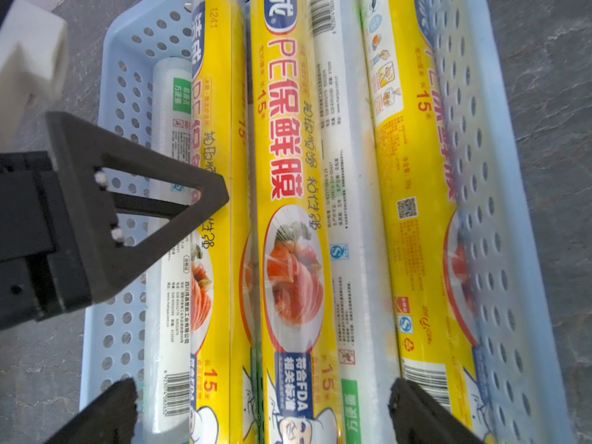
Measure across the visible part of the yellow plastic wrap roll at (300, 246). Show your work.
True size ≈ 3.7 cm
Endpoints: (258, 249), (328, 245)
Apparent size = √((328 − 258)² + (249 − 245)²) = 70 px
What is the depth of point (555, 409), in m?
0.093
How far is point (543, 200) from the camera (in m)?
0.163
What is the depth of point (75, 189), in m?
0.097
